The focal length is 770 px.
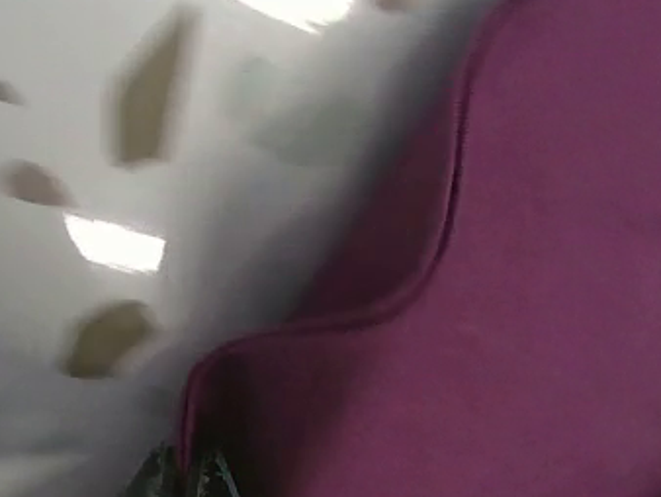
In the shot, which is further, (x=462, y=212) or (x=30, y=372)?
(x=462, y=212)

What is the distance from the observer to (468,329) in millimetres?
173

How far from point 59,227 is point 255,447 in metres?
0.064

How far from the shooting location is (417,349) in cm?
16.7

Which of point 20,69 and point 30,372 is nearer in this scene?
point 20,69

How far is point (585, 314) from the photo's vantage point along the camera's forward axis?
19.1 cm

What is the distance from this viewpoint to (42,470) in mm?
141

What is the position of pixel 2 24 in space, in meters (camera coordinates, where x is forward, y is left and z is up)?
(0.105, 0.046, 0.031)

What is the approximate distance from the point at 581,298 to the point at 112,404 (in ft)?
0.368

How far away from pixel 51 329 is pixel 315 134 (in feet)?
0.193

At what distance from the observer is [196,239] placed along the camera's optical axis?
0.449 ft

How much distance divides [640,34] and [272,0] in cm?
8.0

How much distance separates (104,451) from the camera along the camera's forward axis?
0.480 feet

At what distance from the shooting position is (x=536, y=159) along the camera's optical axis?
16.3cm

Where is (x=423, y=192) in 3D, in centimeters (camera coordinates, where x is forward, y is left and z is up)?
(15.0, -1.7, 1.0)

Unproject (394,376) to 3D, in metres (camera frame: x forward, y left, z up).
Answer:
(0.167, -0.014, -0.028)

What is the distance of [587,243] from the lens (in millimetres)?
181

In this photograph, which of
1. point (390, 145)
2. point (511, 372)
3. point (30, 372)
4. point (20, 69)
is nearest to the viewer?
point (20, 69)

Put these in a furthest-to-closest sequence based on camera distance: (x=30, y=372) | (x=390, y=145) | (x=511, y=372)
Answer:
(x=511, y=372)
(x=390, y=145)
(x=30, y=372)

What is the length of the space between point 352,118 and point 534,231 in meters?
0.052

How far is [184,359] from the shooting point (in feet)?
0.482

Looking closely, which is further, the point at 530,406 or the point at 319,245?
the point at 530,406

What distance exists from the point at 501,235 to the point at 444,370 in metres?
0.032
